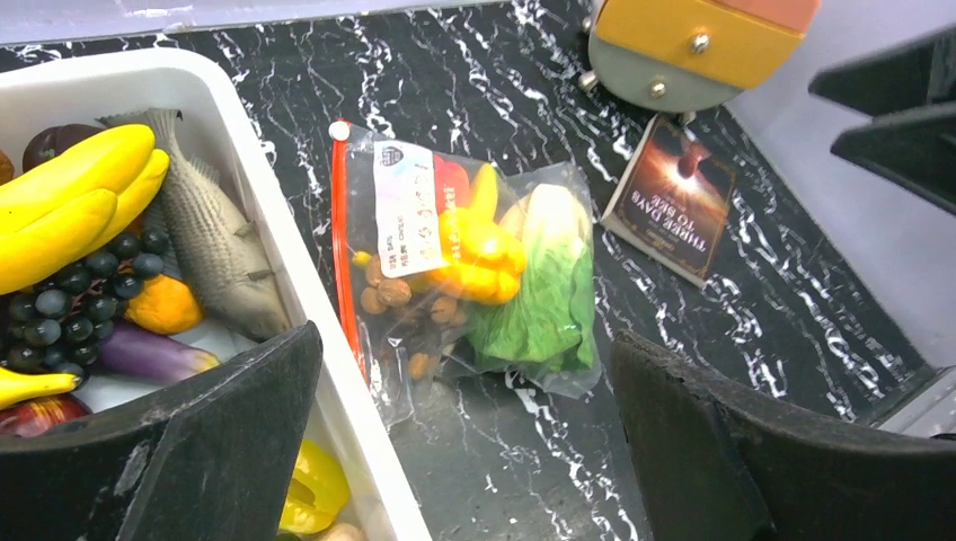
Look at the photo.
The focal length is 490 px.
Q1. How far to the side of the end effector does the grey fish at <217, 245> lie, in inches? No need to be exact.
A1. left 7 in

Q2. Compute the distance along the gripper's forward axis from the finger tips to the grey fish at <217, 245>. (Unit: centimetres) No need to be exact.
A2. 16 cm

